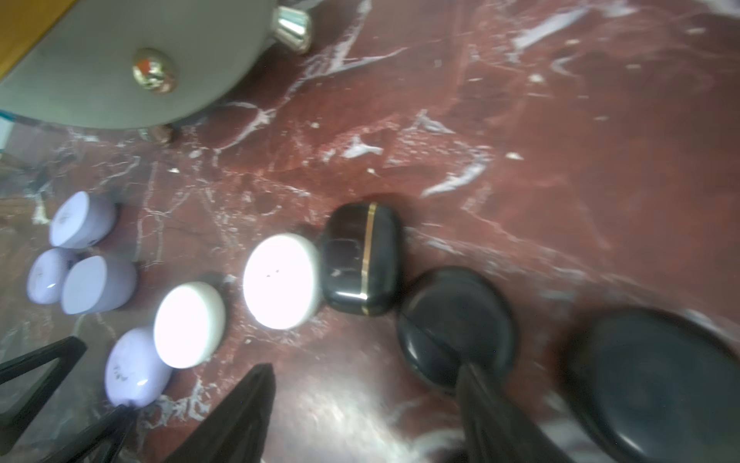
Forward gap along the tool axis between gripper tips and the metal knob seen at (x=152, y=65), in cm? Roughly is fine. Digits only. 11
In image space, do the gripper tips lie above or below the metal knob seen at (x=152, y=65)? below
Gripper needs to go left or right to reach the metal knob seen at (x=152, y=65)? left
